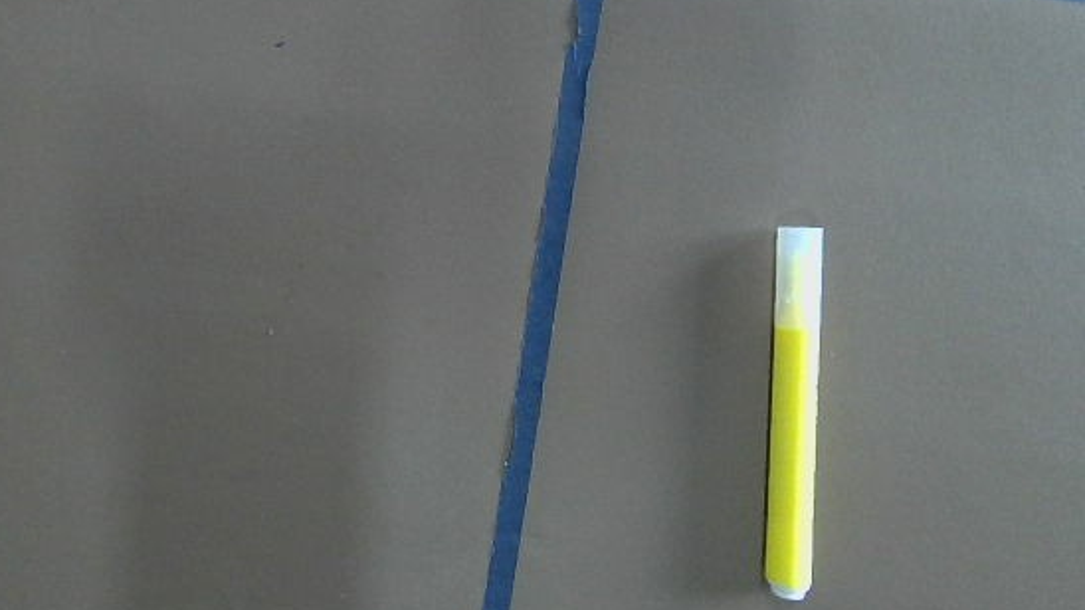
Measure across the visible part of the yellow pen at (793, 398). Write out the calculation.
True size ≈ 13.4 cm
Edge pixels: (787, 599), (799, 228)
Size in pixels = √((799 - 787)² + (599 - 228)²) = 371 px
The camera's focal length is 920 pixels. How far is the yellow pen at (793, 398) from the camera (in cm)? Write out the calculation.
Depth = focal length × true size / size in pixels = 920 × 13.4 / 371 = 33.2 cm
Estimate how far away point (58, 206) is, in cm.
34.1
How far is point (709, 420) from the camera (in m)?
0.337
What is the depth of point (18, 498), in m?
0.345
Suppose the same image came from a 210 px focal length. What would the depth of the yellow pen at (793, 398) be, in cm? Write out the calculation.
Depth = focal length × true size / size in pixels = 210 × 13.4 / 371 = 7.6 cm
